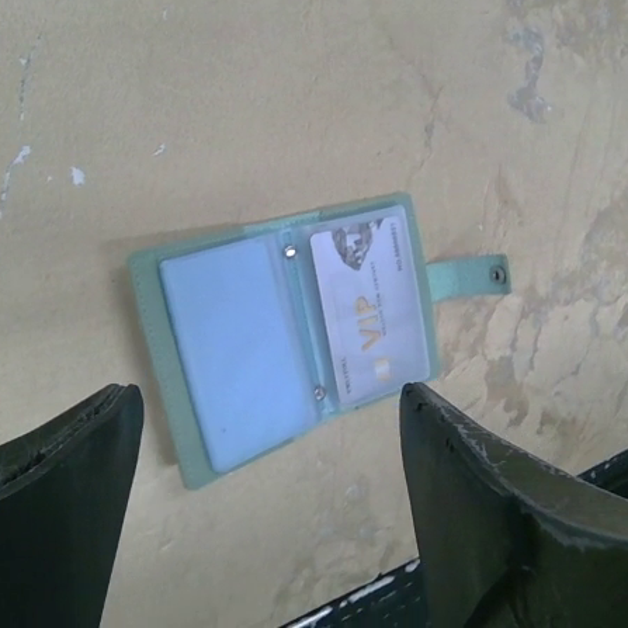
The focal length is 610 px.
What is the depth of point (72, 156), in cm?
24.5
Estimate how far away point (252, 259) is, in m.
0.270
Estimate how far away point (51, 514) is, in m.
0.093
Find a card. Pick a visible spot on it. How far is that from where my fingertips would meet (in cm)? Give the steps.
Where the fingertips would meet: at (268, 398), depth ≈ 14.8 cm
Card: at (363, 256), depth ≈ 29.9 cm
Forward = object depth − fingertip depth = 29.9 − 14.8 = 15.1 cm
Right of the fingertips ≈ 3.9 cm
Down from the fingertips ≈ -4.5 cm
Distance = √(forward² + right² + down²) = √(15.1² + 3.9² + (-4.5)²) = 16.2 cm
